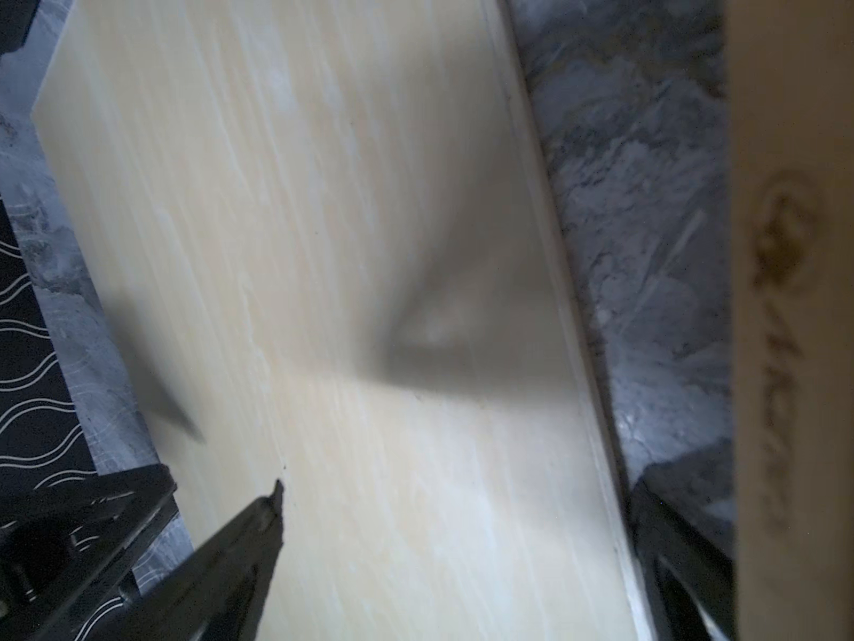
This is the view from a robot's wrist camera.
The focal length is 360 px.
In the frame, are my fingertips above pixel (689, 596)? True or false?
True.
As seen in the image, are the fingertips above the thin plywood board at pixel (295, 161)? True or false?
False.
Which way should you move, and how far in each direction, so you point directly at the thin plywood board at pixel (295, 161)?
Shift it 5.3 cm to the left and 7.7 cm up.
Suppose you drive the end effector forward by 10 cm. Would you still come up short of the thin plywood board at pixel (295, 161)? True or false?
false
